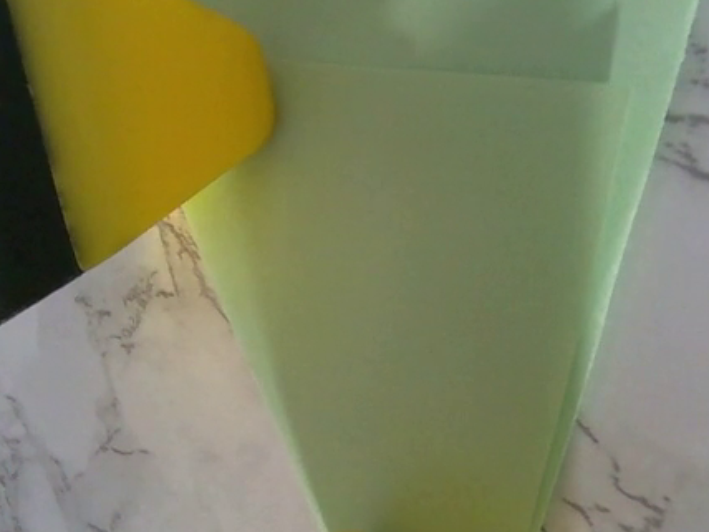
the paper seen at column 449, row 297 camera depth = 83 mm.
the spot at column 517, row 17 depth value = 77 mm.
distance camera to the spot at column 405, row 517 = 88 mm.
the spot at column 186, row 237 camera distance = 114 mm.
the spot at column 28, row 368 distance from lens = 149 mm.
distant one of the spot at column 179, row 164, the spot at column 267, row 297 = The spot at column 267, row 297.
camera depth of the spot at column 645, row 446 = 69 mm.
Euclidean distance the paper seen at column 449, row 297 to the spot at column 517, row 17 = 34 mm.
